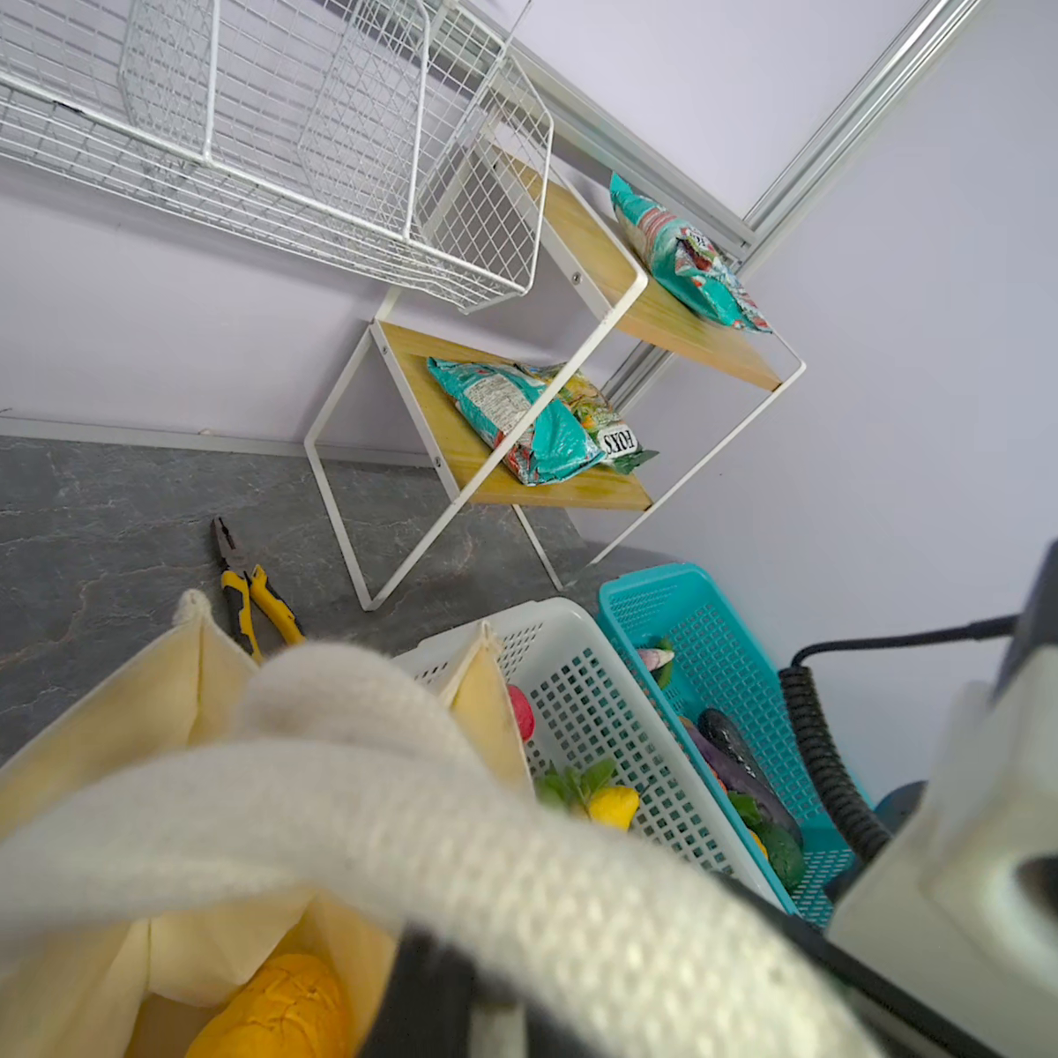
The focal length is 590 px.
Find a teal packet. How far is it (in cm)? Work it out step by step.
Position in the image: (679, 255)
Edge pixels: (610, 187), (751, 328)
Span in pixels = sqrt((751 - 610)**2 + (328 - 187)**2) = 199 px
Physical span ~ 17.3 cm
Depth = focal length * physical span / span in pixels = 590 * 17.3 / 199 = 51.3 cm
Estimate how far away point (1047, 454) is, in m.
0.57
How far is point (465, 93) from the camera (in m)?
0.44
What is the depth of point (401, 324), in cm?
59.5
